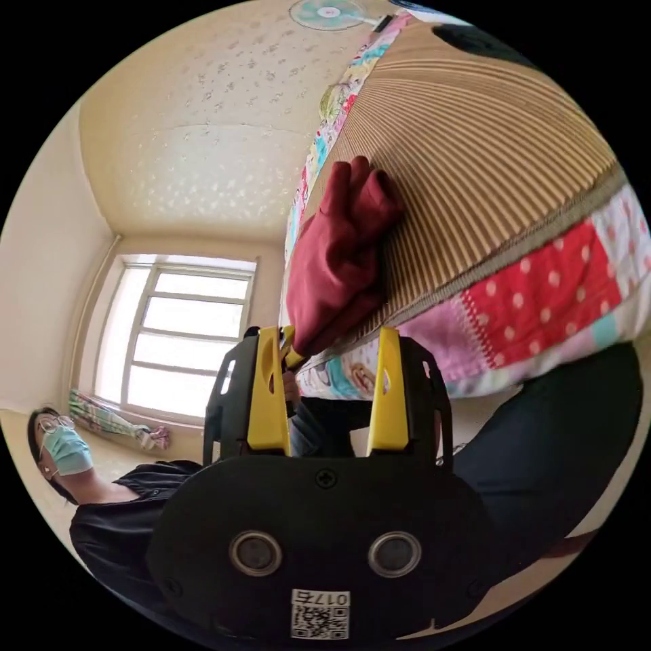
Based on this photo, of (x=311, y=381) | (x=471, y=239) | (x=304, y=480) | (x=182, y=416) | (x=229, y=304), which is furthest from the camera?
(x=229, y=304)

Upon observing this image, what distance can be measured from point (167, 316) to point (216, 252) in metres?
0.941

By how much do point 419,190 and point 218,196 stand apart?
6.756ft

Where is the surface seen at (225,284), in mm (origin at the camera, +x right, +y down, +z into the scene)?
(-1194, -570, 2055)

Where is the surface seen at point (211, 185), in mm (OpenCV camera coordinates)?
(-1063, -1374, 1277)

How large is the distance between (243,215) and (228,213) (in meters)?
0.161

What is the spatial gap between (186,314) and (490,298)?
2430 mm

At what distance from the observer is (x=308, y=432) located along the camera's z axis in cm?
59.6

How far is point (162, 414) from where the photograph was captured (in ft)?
4.508

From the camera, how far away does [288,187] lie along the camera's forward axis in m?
1.398

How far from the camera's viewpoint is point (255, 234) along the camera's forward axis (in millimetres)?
1933

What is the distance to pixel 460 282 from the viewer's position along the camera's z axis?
0.408ft

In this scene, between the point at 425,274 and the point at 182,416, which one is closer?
the point at 425,274

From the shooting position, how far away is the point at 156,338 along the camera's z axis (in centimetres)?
165.0

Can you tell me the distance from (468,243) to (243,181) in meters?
1.938

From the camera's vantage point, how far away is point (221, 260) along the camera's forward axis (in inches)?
74.89

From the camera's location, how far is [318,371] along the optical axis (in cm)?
42.2

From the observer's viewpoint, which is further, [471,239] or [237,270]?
[237,270]

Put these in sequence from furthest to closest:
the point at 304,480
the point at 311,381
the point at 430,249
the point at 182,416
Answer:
the point at 182,416, the point at 311,381, the point at 430,249, the point at 304,480

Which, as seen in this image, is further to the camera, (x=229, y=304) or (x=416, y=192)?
(x=229, y=304)

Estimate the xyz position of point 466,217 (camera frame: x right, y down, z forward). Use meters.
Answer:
(0.117, -0.095, 0.113)

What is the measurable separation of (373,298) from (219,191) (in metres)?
2.033

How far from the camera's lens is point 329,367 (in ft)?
1.204
